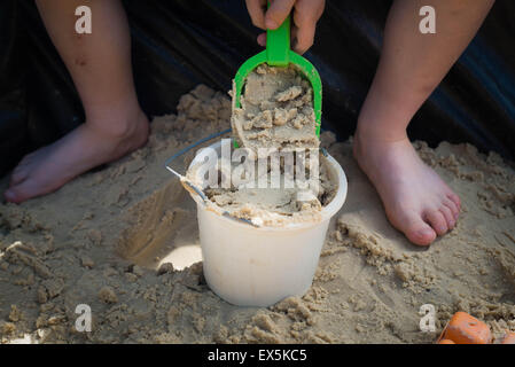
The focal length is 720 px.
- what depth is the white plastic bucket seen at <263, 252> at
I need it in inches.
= 27.3
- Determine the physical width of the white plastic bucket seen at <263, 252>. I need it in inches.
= 6.2
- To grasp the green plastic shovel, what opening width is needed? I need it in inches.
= 3.0
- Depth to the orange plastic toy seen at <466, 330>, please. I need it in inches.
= 26.6
